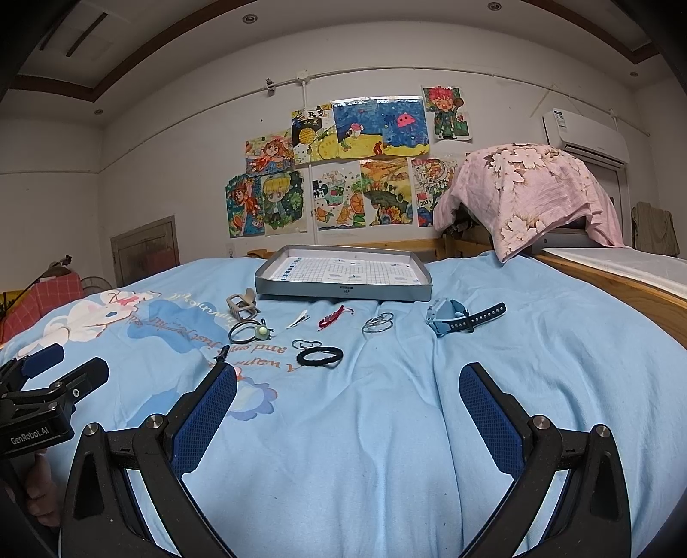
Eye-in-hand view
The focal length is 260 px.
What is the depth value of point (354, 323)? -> Estimated at 40 centimetres.
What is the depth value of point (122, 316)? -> Estimated at 33 centimetres.
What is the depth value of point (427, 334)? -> Estimated at 33 centimetres.
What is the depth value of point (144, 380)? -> Estimated at 23 centimetres.
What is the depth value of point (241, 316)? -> Estimated at 45 centimetres.
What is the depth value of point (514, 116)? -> Estimated at 108 centimetres.
